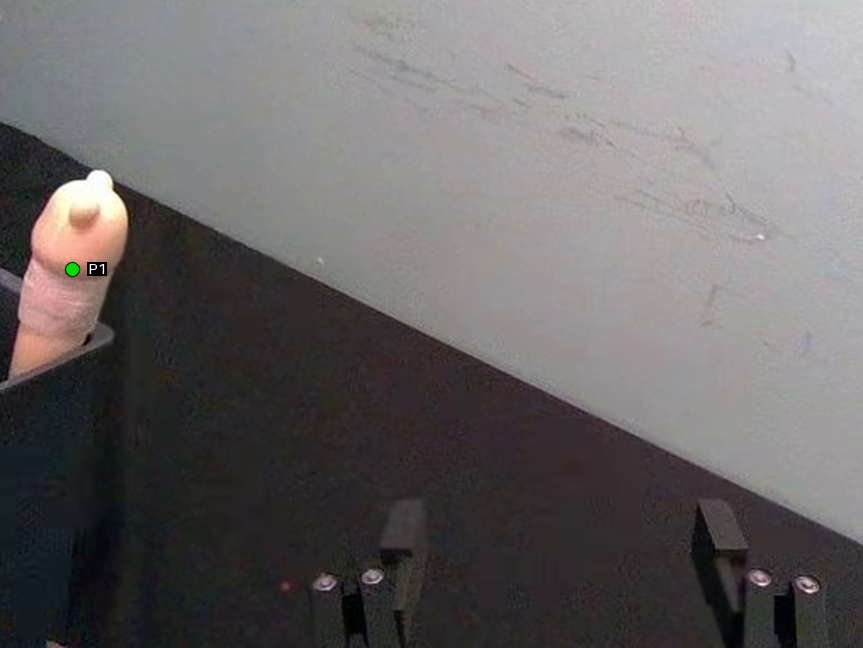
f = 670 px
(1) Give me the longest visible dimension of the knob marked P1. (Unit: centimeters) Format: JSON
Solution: {"result_cm": 4.5}
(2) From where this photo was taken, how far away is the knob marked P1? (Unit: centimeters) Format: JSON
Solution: {"result_cm": 14.3}
